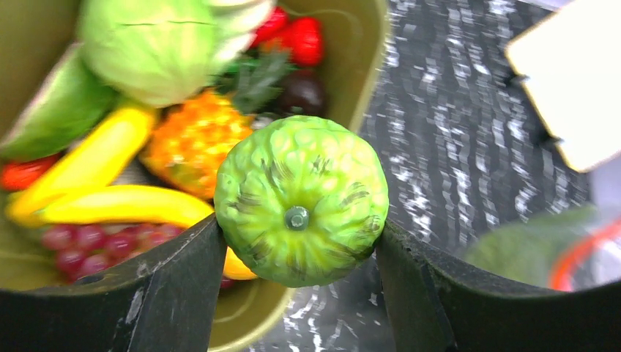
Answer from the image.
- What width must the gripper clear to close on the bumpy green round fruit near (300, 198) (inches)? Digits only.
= 2.5
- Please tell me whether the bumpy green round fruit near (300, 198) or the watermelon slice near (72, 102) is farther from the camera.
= watermelon slice
